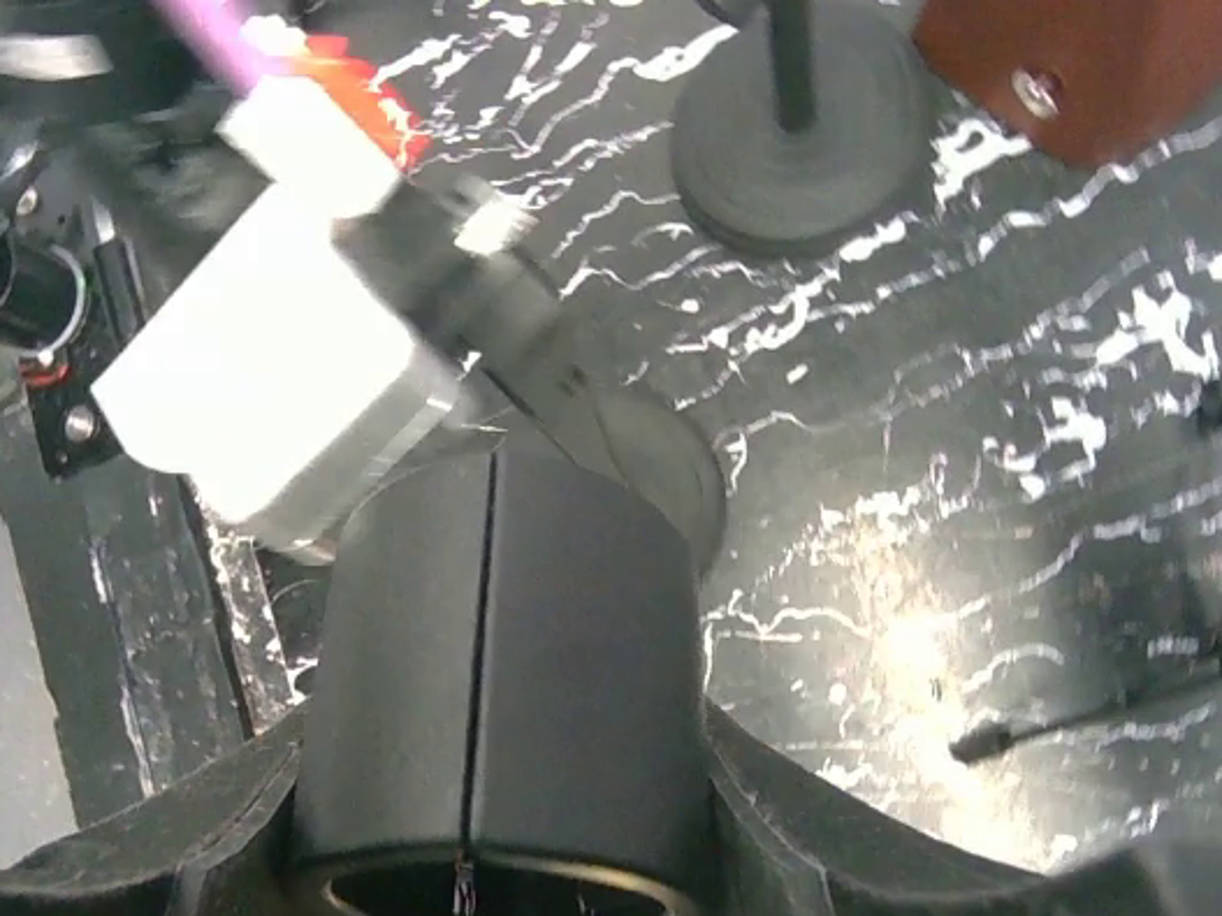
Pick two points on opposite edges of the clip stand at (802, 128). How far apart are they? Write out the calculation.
Actual size ≈ 11.1 cm
Opposite edges: (675, 128), (930, 128)
Size in pixels = 930 - 675 = 255 px
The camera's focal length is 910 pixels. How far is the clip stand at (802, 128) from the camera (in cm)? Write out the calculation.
Depth = focal length · actual size / size in pixels = 910 · 11.1 / 255 = 39.6 cm
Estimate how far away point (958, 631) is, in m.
0.382
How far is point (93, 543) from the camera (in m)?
0.526
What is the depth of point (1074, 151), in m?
0.371
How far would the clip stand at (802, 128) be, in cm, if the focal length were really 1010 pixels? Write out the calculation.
Depth = focal length · actual size / size in pixels = 1010 · 11.1 / 255 = 44.0 cm
